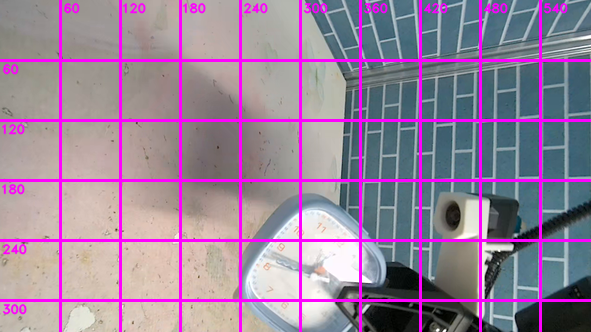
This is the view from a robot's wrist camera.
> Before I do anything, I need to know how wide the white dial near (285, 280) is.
8 cm.
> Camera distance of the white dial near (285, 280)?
22 cm.
